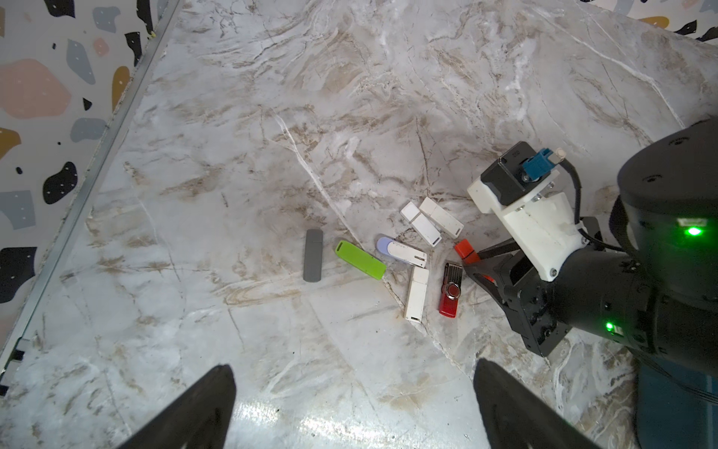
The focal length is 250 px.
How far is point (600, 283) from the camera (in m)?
0.165
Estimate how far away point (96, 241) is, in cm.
25.3
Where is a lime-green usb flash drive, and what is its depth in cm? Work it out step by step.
Location: (347, 251)
Opposite edges: (337, 245), (383, 273)
Size in pixels = √((383 - 337)² + (273 - 245)²) = 54 px
Actual size ≈ 5.7 cm
Distance = focal length · actual size / size in pixels = 250 · 5.7 / 54 = 26.4 cm
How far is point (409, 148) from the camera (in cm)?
31.8
